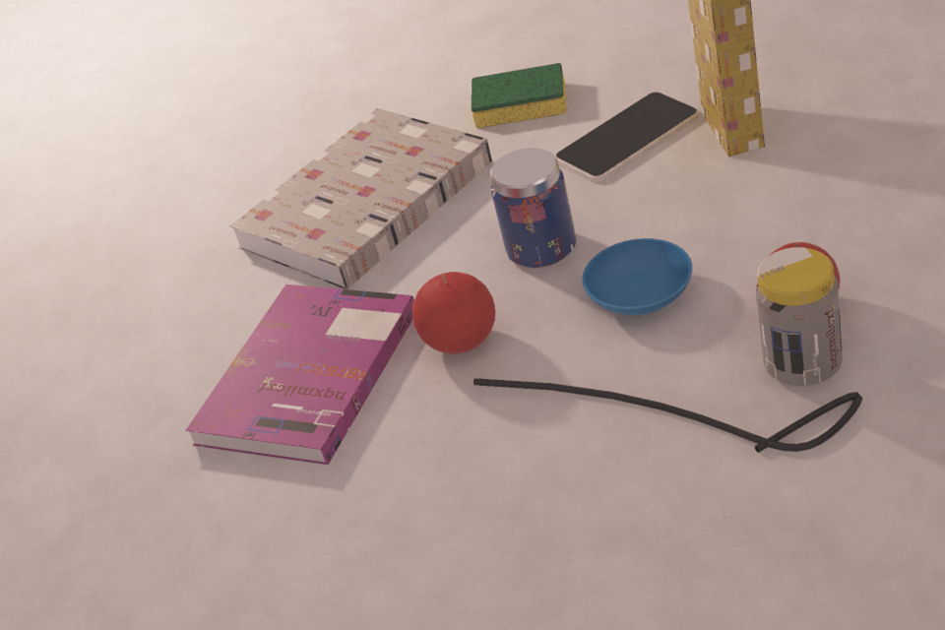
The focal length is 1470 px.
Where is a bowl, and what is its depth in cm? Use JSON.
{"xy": [637, 276], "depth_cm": 143.5}
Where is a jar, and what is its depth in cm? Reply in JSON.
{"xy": [799, 316], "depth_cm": 122.1}
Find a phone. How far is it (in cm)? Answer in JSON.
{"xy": [626, 136], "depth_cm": 161.6}
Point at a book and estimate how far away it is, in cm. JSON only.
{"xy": [303, 373], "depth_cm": 140.0}
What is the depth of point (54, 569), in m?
1.30
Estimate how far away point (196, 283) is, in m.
1.59
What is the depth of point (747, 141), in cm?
155.2
